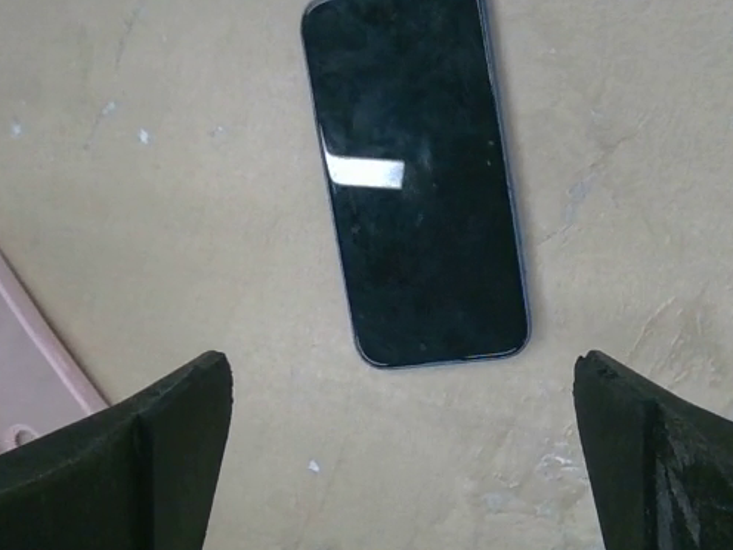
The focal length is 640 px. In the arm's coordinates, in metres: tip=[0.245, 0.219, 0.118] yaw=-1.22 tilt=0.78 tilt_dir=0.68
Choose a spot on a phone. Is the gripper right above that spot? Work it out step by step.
Phone: pixel (395, 33)
Where the gripper would land: (486, 296)
Offset right in the image ≈ -0.035 m
Offset up in the image ≈ 0.097 m
Image right, in the arm's axes = (cos(yaw), sin(yaw)) = (cos(-1.22), sin(-1.22)) = (0.344, -0.939)
Image up, in the arm's axes = (-sin(yaw), cos(yaw)) = (0.939, 0.344)
Move = offset right · image right + offset up · image up = -0.035 · (0.344, -0.939) + 0.097 · (0.939, 0.344) = (0.079, 0.066) m
Goal = tip + move = (0.245, 0.219) + (0.079, 0.066) = (0.324, 0.285) m
Length of the move = √(0.079² + 0.066²) = 0.103 m
Lined up (within 0.02 m)? 0.103 ≥ 0.02, so no
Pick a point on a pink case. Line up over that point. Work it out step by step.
Pink case: pixel (16, 391)
Where the gripper would land: (486, 296)
Offset right in the image ≈ -0.245 m
Offset up in the image ≈ -0.062 m
Image right, in the arm's axes = (cos(yaw), sin(yaw)) = (cos(-1.22), sin(-1.22)) = (0.344, -0.939)
Image up, in the arm's axes = (-sin(yaw), cos(yaw)) = (0.939, 0.344)
Move = offset right · image right + offset up · image up = -0.245 · (0.344, -0.939) + (-0.062) · (0.939, 0.344) = (-0.142, 0.209) m
Goal = tip + move = (0.245, 0.219) + (-0.142, 0.209) = (0.103, 0.428) m
Length of the move = √((-0.142)² + 0.209²) = 0.253 m
Lined up already (within 0.02 m)? 0.253 ≥ 0.02, so no
